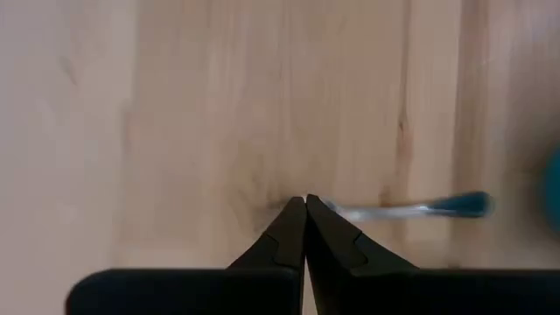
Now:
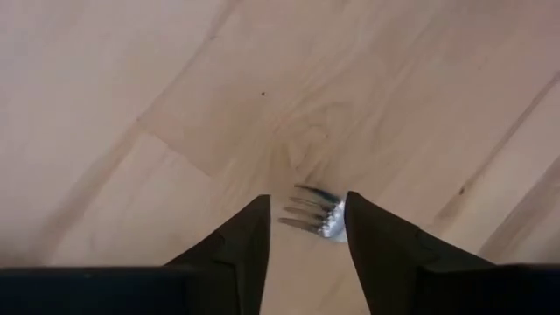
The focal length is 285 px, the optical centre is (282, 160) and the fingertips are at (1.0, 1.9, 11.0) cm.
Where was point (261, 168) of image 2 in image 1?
[227, 214]
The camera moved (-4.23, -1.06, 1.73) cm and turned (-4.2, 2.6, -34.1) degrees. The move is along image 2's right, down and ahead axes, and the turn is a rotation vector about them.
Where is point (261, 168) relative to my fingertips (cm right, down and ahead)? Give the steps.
In image 1: (227, 214)
Lens distortion: small
Corrected for the turn = (227, 214) rotated by (4.2, -2.6, 34.1) degrees = (200, 150)
Shift in x = 200 - 261 = -61 px
Pixels from centre = 200 - 282 = -82 px
Depth = (focal length * move right - pixels from centre * move ahead) / shift = (285 * (-4.23) - (-82) * 1.73) / (-61) = (-1205.55 - (-141.86)) / (-61) = -1063.69 / (-61) = 17.4 cm
Right of the camera = (x - centre x) * depth / focal length = (261 - 282) * 17.4 / 285 = -1.3 cm
Down from the camera = (y - centre y) * depth / focal length = (168 - 160) * 17.4 / 285 = 0.5 cm
Offset = (right, down, depth) - fingertips = (-1.3, 0.5, 17.4) - (1.0, 1.9, 11.0) = (-2.3, -1.4, 6.4) cm
Between the fingers? no
